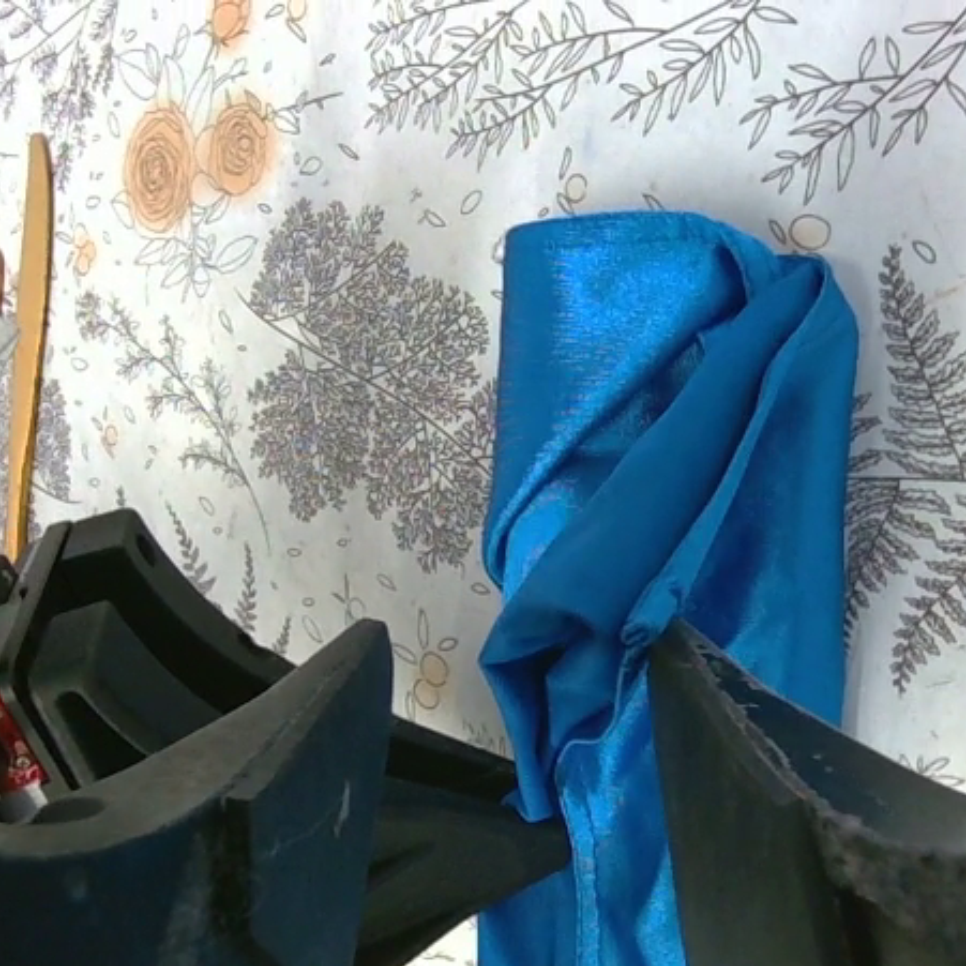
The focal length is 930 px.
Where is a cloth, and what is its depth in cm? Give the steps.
Position in the image: (675, 412)
Edges: (499, 616), (841, 629)
Size in the image = sqrt((841 - 499)^2 + (629 - 616)^2) = 342 px
Actual size ≈ 6.6 cm
Depth = focal length * actual size / size in the image = 930 * 6.6 / 342 = 17.9 cm
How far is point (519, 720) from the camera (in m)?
0.183
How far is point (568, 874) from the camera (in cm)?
21.0
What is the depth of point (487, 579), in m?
0.235
